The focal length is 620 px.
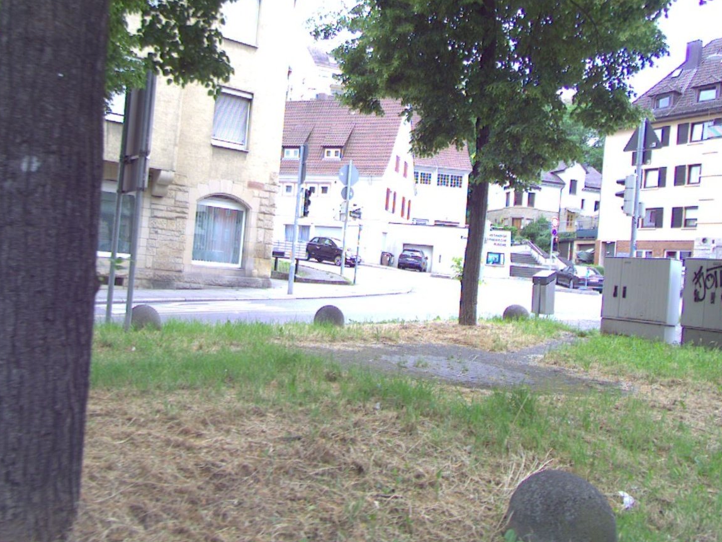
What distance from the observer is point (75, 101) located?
7.74 ft

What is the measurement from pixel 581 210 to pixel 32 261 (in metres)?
75.5

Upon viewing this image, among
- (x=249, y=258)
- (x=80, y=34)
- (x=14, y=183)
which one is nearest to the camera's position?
(x=14, y=183)

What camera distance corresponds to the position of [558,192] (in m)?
72.0

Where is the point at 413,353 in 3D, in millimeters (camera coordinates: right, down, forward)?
(570, 901, 7221)

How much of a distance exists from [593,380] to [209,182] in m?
14.1

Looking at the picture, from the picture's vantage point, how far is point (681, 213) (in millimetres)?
48990

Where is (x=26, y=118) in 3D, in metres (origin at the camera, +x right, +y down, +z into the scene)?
(-1.29, -0.56, 2.23)

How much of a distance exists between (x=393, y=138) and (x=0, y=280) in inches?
1837

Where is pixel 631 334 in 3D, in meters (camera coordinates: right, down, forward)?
(3.85, 0.88, 9.59)

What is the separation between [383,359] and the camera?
21.8 feet

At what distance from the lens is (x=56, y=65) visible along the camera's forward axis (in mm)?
2260

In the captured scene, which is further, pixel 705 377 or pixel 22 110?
pixel 705 377

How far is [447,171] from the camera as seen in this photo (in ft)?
210

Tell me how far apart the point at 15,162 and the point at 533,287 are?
12.0 m

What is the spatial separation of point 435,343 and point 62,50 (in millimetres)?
6990

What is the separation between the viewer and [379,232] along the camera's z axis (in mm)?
46134

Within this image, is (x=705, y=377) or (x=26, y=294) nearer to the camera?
(x=26, y=294)

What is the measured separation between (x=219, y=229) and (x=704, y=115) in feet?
136

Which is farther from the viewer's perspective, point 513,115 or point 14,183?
point 513,115

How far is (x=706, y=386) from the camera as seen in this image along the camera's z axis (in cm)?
673

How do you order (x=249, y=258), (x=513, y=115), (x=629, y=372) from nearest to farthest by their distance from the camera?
1. (x=629, y=372)
2. (x=513, y=115)
3. (x=249, y=258)

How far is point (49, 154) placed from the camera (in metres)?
2.25
